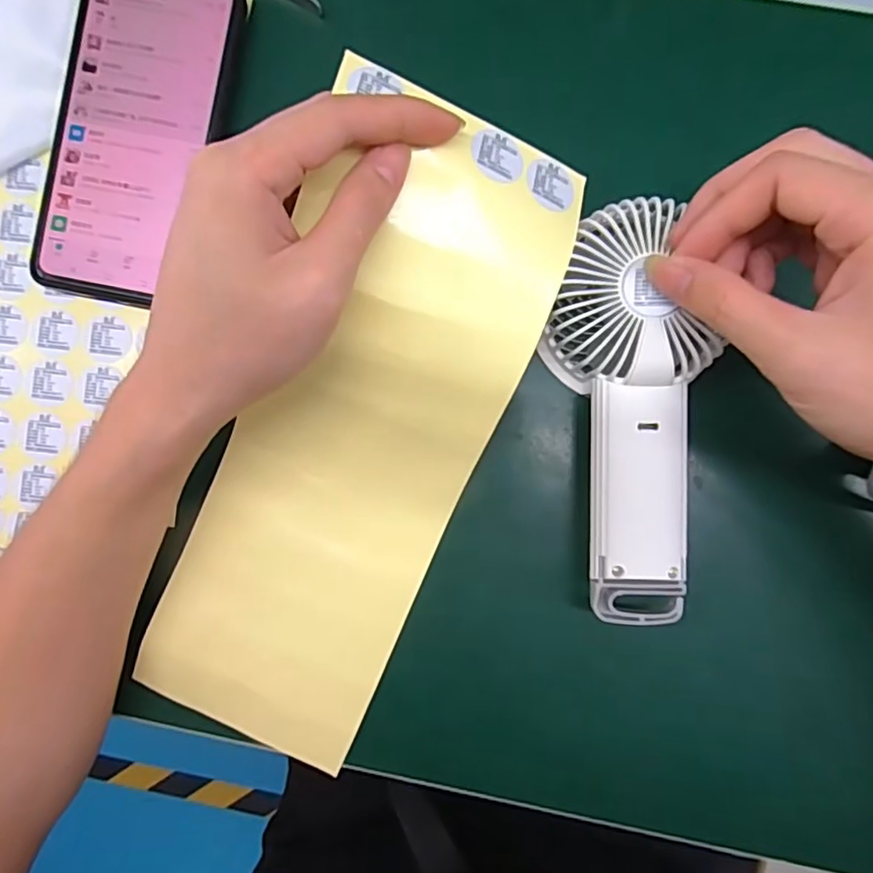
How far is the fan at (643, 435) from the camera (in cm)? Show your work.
Endpoints: (598, 210), (680, 618)
Physical size ~ 18.2 cm
Size in the image = sqrt((680 - 598)**2 + (618 - 210)**2) = 416 px
Focal length ~ 590 px
Depth = focal length * physical size / size in the image = 590 * 18.2 / 416 = 25.8 cm
